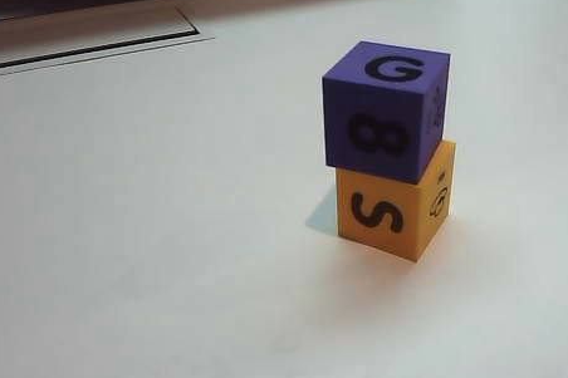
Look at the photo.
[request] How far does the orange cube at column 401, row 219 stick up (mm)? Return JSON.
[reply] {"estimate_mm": 48}
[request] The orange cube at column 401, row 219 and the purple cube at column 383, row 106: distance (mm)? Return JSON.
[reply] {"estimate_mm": 65}
